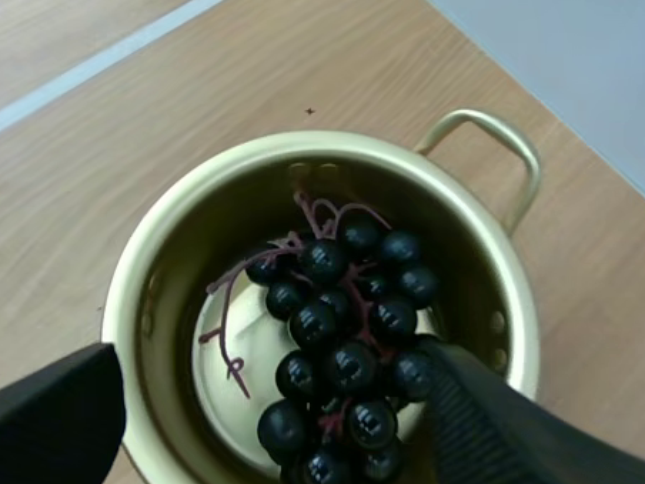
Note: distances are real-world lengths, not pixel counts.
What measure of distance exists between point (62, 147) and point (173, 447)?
0.19 meters

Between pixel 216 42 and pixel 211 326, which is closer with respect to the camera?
pixel 211 326

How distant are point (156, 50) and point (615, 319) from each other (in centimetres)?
30.5

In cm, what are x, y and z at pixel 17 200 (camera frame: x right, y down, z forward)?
(-16.2, -2.2, 29.6)

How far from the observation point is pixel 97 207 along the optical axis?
0.975 ft

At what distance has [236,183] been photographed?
0.23 m

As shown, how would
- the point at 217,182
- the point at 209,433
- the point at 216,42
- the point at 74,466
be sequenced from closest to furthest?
1. the point at 74,466
2. the point at 217,182
3. the point at 209,433
4. the point at 216,42

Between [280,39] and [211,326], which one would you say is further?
[280,39]

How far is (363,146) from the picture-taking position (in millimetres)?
235

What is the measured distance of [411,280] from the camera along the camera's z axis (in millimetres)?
224

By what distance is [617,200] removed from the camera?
1.030 feet

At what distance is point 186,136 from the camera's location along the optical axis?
315 millimetres

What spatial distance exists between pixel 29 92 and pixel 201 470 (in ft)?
0.79

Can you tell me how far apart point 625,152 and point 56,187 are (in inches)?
12.93

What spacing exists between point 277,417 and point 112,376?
0.329 feet

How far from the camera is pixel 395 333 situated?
0.705ft

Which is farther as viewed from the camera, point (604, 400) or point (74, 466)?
point (604, 400)

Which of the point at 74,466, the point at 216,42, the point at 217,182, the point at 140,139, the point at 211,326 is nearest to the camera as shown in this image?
the point at 74,466

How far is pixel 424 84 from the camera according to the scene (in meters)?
0.34

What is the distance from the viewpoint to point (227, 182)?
0.758 ft

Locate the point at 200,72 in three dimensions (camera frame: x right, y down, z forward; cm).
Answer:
(-7.3, -10.2, 33.0)

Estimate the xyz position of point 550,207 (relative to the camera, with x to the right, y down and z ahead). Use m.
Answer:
(0.130, -0.020, 0.311)

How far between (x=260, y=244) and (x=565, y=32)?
0.25 meters
